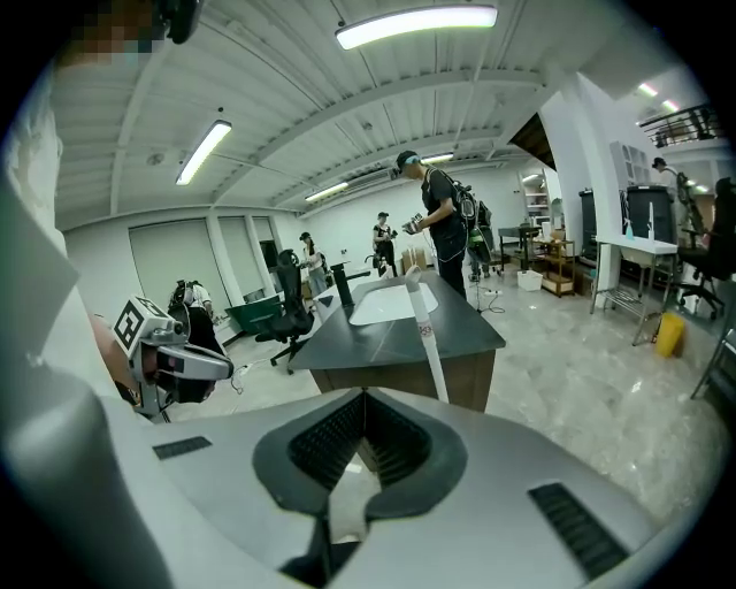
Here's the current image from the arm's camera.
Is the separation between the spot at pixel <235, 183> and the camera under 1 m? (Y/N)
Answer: N
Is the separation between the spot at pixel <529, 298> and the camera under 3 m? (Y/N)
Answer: Y
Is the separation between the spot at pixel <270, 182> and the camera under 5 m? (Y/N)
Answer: Y
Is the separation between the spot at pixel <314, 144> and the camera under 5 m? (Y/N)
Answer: Y
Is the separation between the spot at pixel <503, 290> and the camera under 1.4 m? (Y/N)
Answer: N
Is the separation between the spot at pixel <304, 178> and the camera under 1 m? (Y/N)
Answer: N
